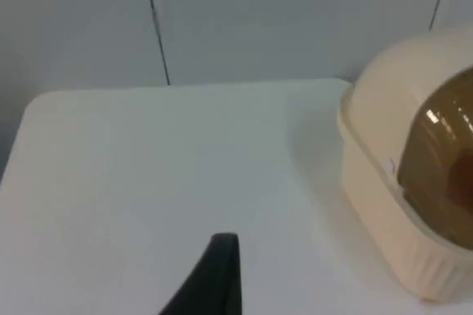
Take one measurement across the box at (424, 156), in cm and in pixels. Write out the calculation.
True size ≈ 27.4 cm
Edges: (424, 35), (424, 299)
Size in the image = 299 - 35 = 264 px
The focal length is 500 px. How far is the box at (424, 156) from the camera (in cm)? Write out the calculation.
Depth = focal length · true size / size in the image = 500 · 27.4 / 264 = 51.9 cm
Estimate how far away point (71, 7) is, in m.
0.682
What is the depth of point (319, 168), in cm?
67.4
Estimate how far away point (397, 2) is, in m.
0.711
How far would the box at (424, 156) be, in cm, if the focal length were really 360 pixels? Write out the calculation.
Depth = focal length · true size / size in the image = 360 · 27.4 / 264 = 37.4 cm
